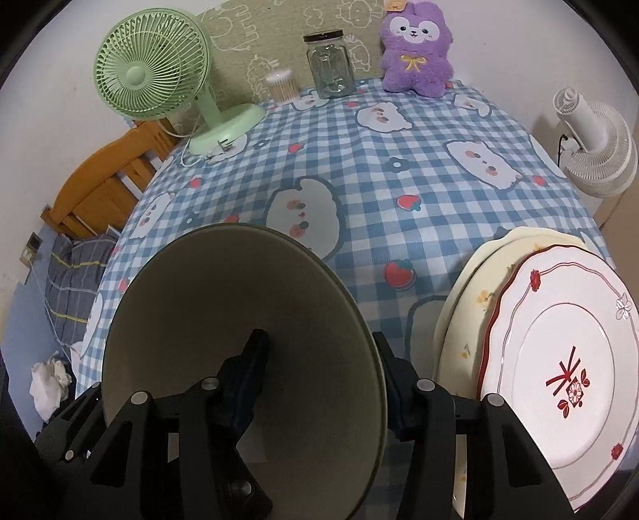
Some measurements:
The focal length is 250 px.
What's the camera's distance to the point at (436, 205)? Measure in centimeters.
Roughly 20.3 centimeters
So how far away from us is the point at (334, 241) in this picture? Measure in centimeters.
Roughly 20.9 centimeters
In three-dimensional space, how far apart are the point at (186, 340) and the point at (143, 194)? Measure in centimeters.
Roughly 42.6 centimeters
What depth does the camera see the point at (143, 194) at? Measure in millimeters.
Roughly 376 millimeters
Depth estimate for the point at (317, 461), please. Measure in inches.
Roughly 2.9 inches
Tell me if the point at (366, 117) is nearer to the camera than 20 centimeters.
No
